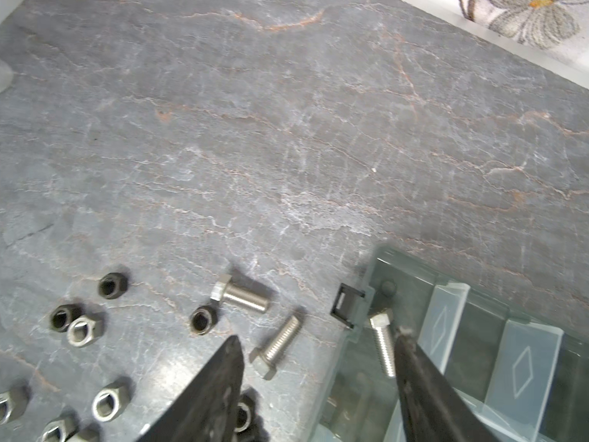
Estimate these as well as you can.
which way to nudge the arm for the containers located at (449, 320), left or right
Right
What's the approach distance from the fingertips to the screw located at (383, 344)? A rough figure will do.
79 mm
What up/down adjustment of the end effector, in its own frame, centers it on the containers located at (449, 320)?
Down 59 mm
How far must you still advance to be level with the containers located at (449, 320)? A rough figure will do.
66 mm
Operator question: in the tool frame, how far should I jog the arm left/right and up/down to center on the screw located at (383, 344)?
Right 56 mm, then down 100 mm
